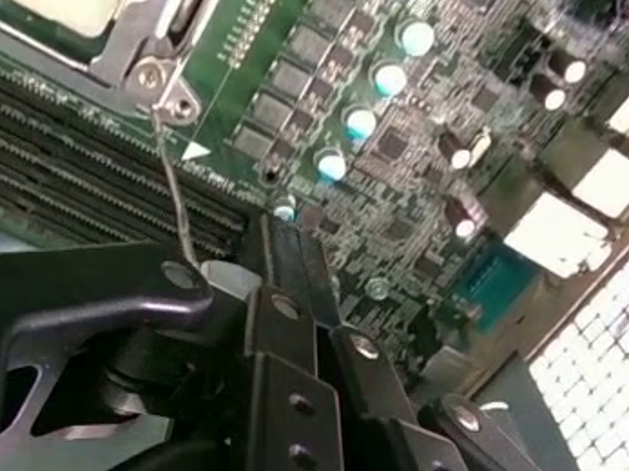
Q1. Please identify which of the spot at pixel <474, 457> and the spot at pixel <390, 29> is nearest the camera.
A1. the spot at pixel <474, 457>

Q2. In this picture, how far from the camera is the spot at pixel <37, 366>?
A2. roughly 0.090 m

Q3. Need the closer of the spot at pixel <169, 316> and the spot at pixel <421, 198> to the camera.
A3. the spot at pixel <169, 316>

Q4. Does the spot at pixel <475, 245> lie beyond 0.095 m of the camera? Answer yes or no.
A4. yes

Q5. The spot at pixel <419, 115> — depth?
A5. roughly 0.214 m

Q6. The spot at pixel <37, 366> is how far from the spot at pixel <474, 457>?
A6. roughly 0.065 m

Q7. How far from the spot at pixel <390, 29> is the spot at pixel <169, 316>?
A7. roughly 0.125 m

